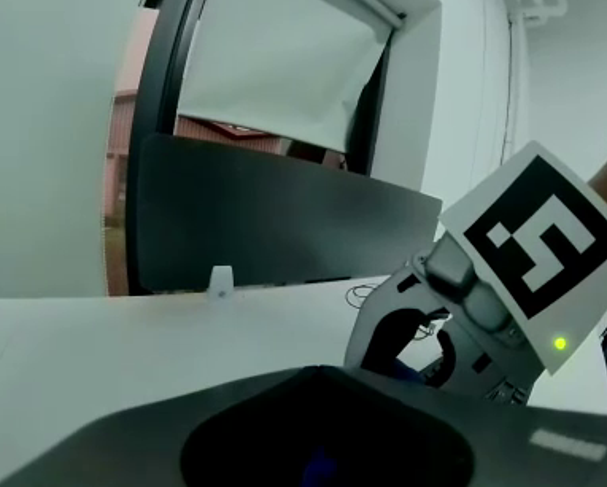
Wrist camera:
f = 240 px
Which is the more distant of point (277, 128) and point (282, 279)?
I'd go with point (277, 128).
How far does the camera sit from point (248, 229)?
0.415 m, roughly.
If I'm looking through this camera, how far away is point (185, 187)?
I'd say 0.340 m.
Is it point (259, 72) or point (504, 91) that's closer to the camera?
Point (259, 72), I think.
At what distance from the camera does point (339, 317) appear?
Point (339, 317) sits about 0.415 m away.
